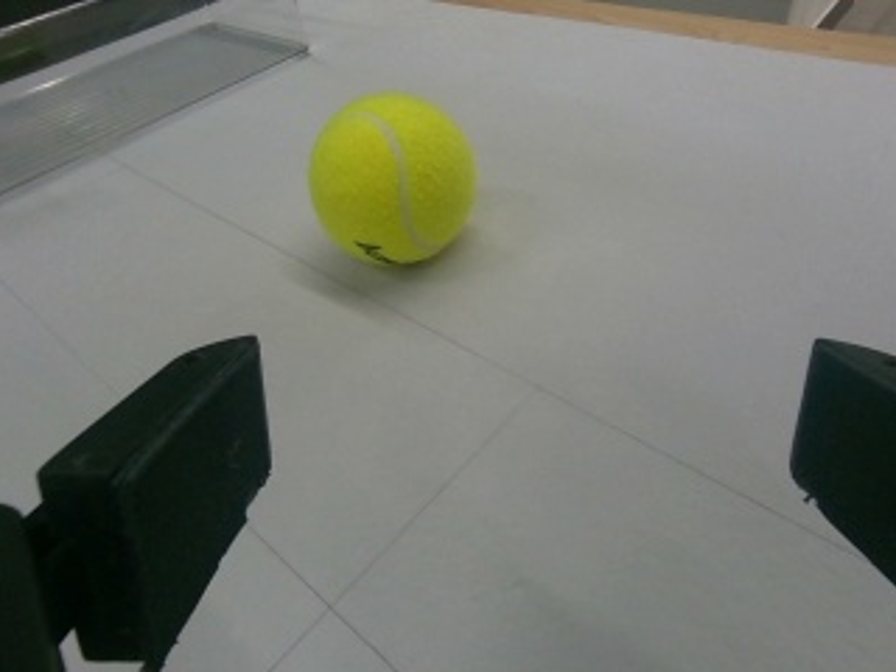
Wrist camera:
* **depth reading for the bright yellow-green felt tennis ball seen at [393, 172]:** 8 inches
